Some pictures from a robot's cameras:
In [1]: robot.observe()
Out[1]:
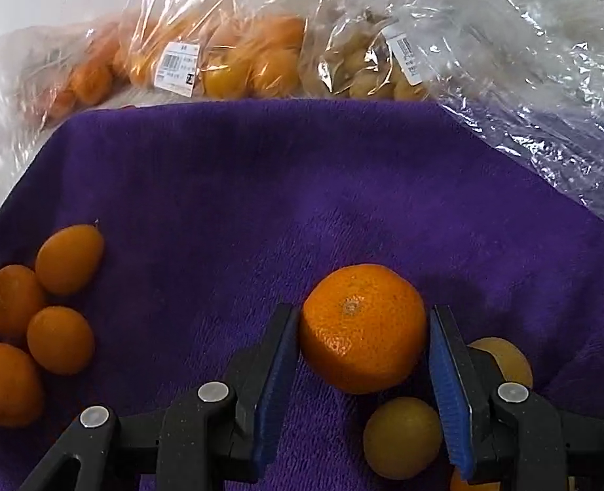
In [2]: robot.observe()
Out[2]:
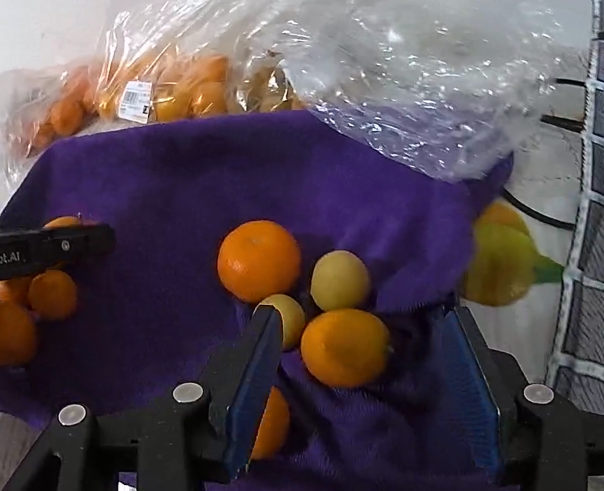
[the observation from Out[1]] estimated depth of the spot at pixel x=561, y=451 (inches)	2.1
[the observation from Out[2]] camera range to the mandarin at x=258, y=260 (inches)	7.3
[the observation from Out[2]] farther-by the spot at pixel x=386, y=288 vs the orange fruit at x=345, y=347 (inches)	1.1
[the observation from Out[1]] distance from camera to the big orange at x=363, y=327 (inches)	4.3
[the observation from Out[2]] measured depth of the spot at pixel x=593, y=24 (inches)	7.5
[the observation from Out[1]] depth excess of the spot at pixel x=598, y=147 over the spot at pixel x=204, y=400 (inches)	1.4
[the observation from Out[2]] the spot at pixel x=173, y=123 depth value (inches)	10.6
